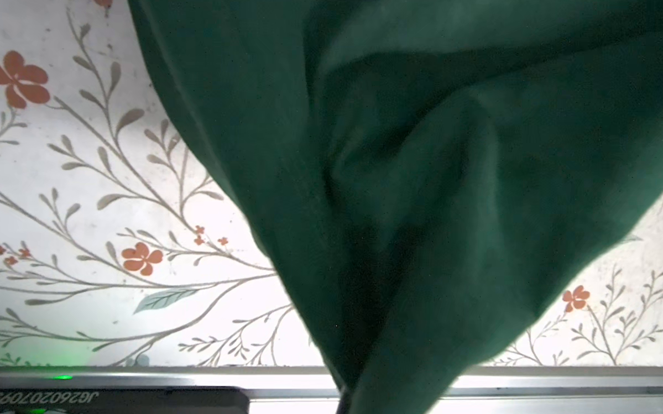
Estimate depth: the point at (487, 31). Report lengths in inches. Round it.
Estimated at 5 inches.
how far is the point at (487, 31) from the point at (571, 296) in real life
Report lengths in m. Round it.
0.16 meters or so.
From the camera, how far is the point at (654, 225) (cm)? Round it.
Approximately 20 centimeters.
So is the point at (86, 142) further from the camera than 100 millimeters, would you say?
yes
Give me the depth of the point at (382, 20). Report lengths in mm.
It's roughly 129 millimeters from the lens.
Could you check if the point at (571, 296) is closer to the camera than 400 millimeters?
yes
